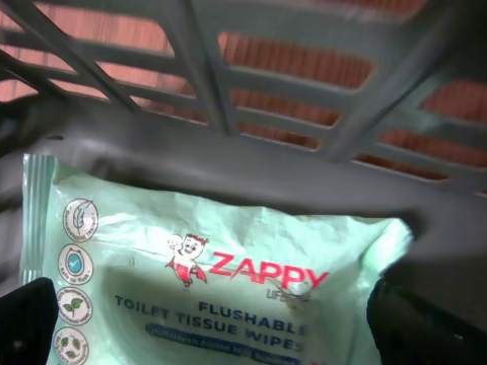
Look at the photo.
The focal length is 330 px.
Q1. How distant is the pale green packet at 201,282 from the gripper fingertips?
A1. 5 mm

